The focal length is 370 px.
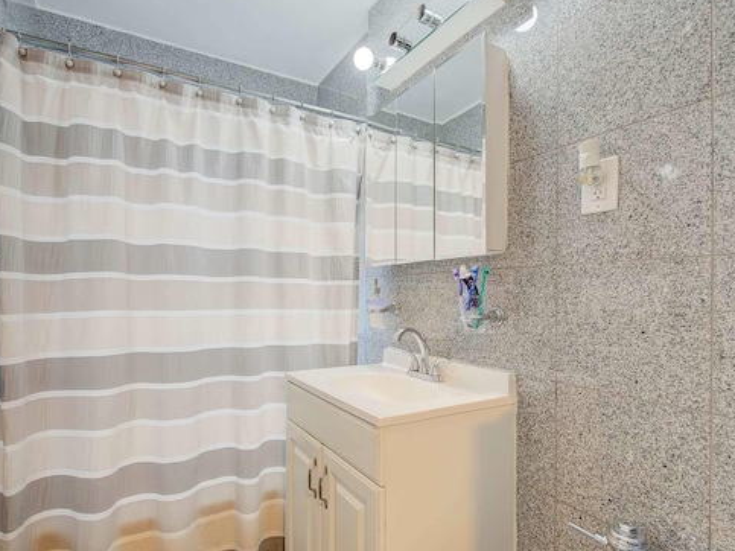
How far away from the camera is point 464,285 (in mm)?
1219

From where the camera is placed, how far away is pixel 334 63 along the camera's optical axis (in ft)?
7.06

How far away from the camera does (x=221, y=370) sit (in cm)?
150

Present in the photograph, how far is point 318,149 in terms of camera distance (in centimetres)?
177

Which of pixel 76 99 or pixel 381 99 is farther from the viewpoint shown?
pixel 381 99

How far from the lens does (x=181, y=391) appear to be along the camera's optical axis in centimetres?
141

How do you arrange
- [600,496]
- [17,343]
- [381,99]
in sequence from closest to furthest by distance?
[600,496]
[17,343]
[381,99]

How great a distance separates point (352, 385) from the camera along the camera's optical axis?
4.70 ft

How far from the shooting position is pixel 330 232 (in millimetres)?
1795

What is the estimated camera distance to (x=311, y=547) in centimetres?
120

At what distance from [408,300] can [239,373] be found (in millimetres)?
799

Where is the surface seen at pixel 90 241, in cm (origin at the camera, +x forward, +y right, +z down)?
(128, -104, -13)

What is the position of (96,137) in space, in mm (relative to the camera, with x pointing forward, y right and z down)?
(1315, -1027, -517)

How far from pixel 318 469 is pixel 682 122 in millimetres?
1289

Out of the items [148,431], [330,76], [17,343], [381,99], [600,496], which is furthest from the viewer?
[330,76]

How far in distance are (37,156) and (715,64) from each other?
6.26 feet

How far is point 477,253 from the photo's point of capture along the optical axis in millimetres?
1207

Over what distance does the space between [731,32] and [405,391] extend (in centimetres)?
120

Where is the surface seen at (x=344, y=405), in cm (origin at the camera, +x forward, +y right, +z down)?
(103, -7, 37)

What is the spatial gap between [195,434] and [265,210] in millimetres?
998

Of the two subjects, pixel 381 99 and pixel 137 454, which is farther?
pixel 381 99

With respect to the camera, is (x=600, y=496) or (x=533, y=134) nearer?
(x=600, y=496)

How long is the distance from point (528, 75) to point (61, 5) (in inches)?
80.4
